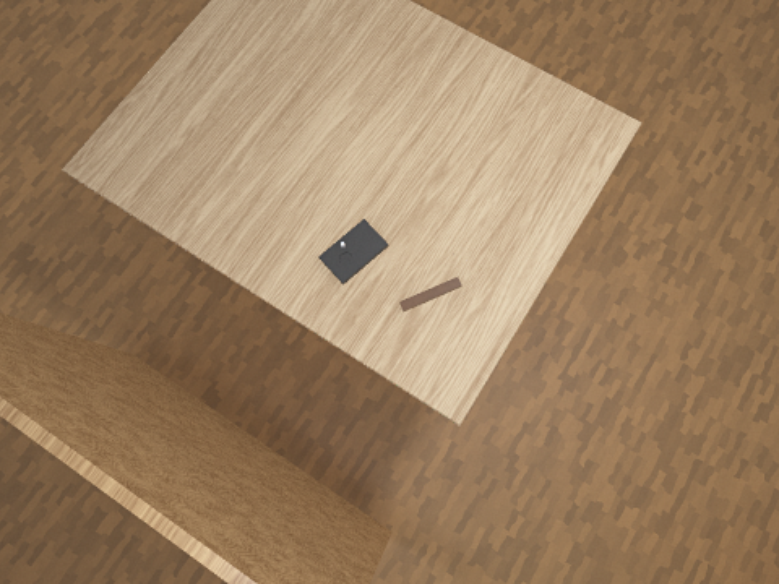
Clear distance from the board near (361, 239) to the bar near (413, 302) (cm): 10.4
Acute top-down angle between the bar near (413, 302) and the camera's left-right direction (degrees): 23
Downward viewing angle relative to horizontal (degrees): 74
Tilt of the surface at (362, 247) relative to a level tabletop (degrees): 0
